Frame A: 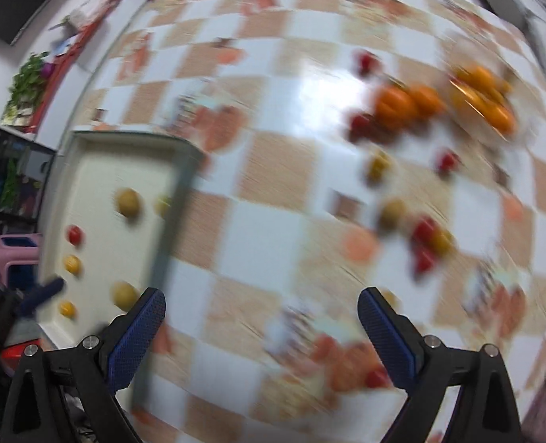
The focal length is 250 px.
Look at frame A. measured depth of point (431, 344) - 6.4 centimetres
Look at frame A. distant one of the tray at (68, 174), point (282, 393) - the tray at (68, 174)
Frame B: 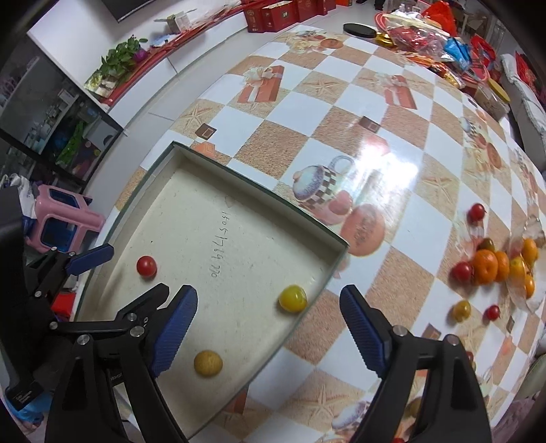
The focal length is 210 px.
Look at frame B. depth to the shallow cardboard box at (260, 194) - 18.8 centimetres
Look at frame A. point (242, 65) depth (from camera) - 22.9 centimetres
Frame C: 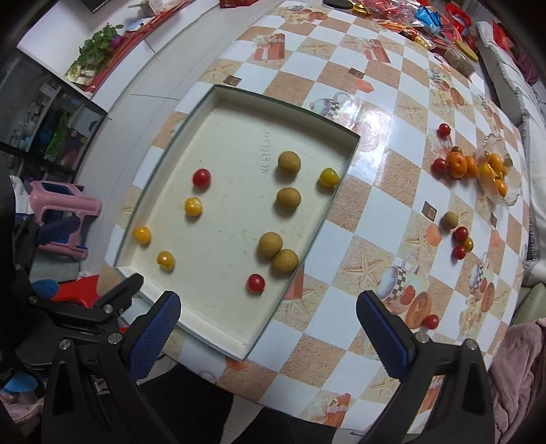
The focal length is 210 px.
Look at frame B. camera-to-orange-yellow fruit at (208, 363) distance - 15.3 centimetres
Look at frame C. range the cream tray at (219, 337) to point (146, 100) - 139.4 centimetres
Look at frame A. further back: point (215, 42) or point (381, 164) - point (215, 42)
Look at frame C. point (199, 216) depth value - 25.2 centimetres
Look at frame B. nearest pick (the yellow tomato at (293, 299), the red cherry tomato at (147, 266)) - the yellow tomato
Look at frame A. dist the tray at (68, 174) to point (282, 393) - 36.6 centimetres
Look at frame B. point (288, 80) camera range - 24.6 centimetres
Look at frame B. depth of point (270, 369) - 16.7 centimetres
